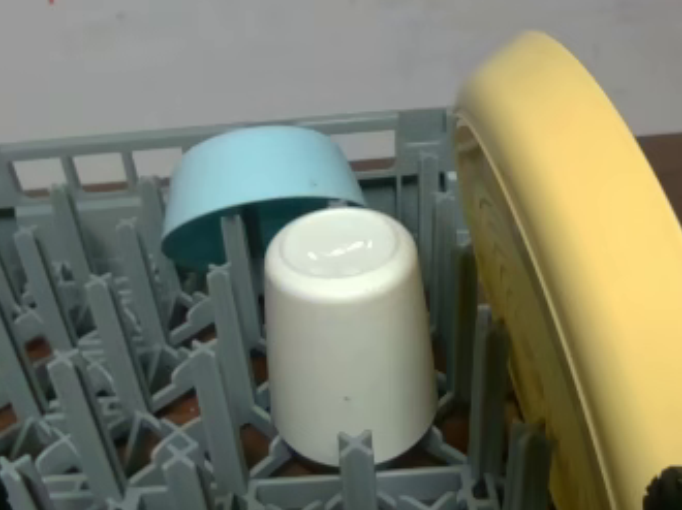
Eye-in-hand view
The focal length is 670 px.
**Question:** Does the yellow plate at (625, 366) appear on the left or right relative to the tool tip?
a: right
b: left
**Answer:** a

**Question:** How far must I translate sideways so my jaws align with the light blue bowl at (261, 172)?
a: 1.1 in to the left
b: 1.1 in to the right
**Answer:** a

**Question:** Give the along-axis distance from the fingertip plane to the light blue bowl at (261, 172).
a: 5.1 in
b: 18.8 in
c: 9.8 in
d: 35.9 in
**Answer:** c

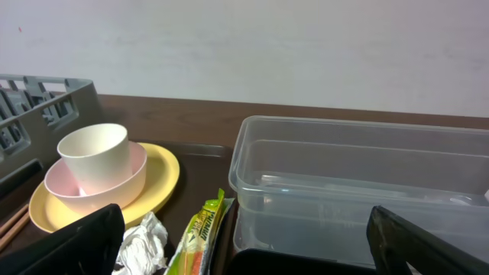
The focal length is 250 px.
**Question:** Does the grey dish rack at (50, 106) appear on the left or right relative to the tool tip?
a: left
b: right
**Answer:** a

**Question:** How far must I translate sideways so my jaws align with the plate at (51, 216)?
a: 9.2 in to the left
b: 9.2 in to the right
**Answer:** a

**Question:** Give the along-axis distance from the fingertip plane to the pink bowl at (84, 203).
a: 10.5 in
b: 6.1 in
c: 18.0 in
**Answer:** b

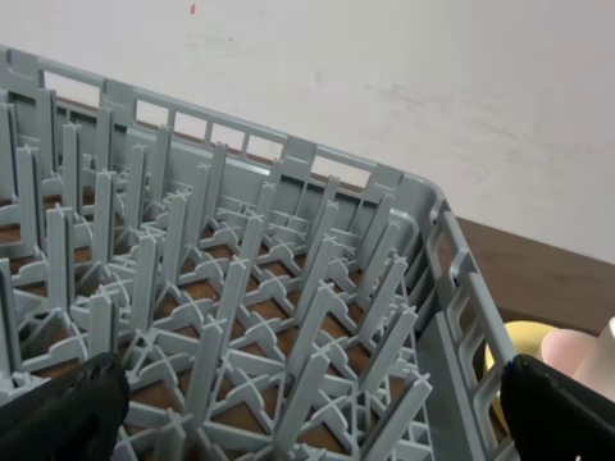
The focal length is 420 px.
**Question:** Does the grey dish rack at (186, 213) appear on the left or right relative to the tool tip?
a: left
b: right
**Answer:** a

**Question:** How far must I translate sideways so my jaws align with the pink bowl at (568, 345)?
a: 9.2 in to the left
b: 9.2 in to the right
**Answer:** b

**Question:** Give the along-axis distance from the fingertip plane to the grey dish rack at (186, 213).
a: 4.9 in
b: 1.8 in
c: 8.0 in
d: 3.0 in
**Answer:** c

